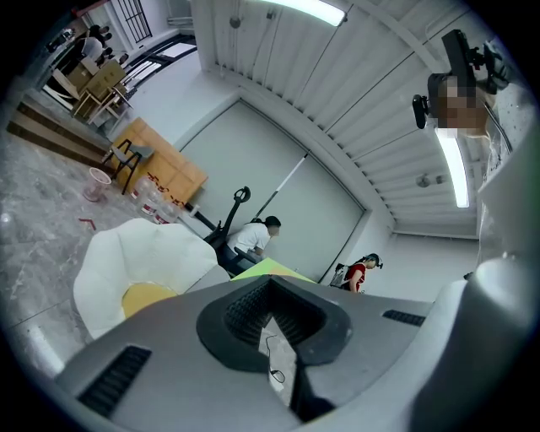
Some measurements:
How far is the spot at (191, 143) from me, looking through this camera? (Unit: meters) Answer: Approximately 1.668 meters.
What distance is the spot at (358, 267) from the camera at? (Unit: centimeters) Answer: The camera is 144.6 centimeters from the spot at (358, 267).
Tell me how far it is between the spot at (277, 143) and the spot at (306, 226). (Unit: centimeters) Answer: Estimated: 145.0 centimeters.
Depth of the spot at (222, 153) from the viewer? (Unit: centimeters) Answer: Somewhere near 176.3 centimeters.
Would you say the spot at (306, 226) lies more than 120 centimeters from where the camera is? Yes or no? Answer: yes
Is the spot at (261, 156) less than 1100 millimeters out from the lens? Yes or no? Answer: no
